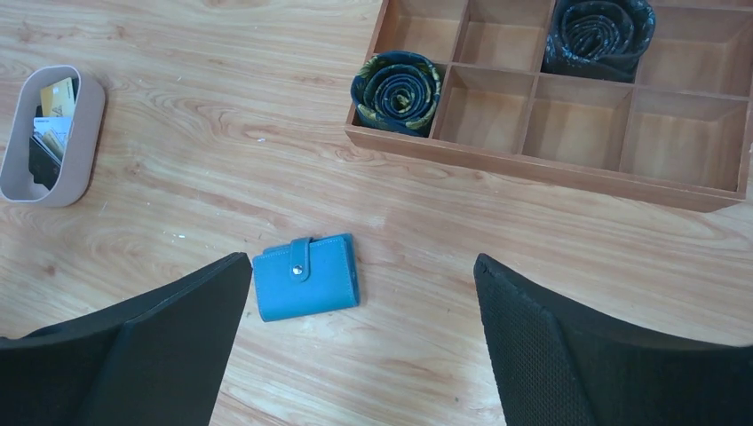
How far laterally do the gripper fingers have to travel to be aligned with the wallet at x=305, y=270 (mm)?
left: 64
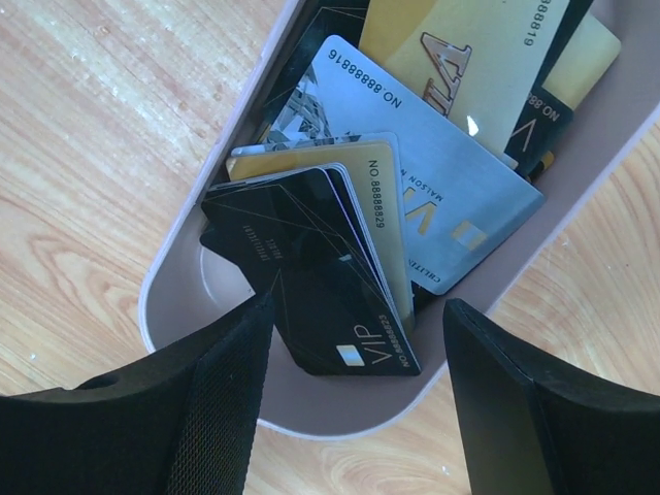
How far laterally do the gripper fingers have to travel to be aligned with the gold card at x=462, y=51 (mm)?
right: 30
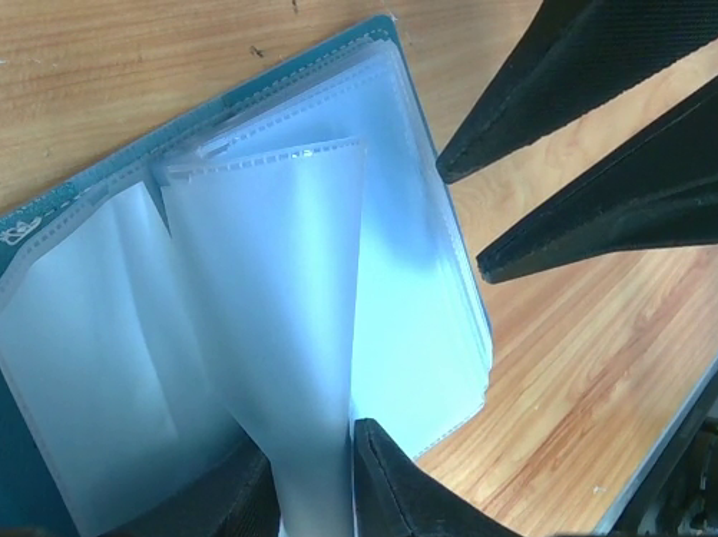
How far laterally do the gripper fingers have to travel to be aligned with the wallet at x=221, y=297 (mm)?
left: 17
